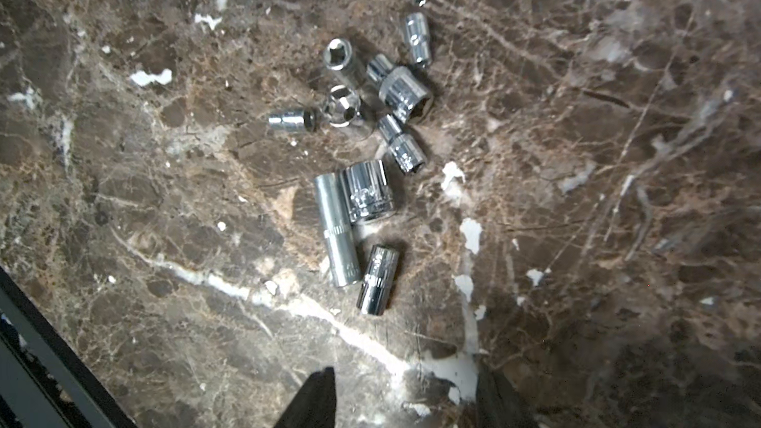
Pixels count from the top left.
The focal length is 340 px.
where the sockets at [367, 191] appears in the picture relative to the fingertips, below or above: Above.
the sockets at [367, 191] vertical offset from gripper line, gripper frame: Up 1 in.
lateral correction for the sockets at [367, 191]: Left.
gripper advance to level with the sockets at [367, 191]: 2 in.
